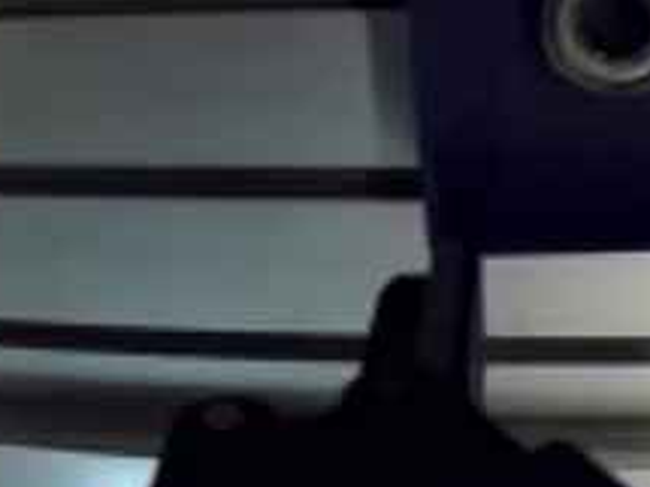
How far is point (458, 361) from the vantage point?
136 millimetres

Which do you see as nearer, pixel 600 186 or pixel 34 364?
pixel 600 186

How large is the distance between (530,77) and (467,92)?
1.5 cm

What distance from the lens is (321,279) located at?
1.015ft

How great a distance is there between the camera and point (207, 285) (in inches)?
12.46

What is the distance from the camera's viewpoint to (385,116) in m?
0.284

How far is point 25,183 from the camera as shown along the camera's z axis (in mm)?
315

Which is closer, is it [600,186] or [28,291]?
[600,186]

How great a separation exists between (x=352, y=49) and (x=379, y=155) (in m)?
0.028

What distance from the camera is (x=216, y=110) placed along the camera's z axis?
29.1cm

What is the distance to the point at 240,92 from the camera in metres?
0.287

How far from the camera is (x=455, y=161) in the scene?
27.3cm

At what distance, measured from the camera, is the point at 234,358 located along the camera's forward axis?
329 mm

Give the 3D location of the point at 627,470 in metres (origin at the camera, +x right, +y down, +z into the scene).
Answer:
(0.082, 0.064, 0.311)

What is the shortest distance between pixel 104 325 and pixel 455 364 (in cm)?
21.4

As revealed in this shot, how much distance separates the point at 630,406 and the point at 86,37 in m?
0.177

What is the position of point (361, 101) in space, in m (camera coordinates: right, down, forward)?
(0.009, -0.035, 0.283)

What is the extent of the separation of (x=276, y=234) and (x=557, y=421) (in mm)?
95

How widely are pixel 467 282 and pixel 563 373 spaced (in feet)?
0.557

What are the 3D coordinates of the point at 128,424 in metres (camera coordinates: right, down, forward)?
(-0.059, 0.054, 0.340)
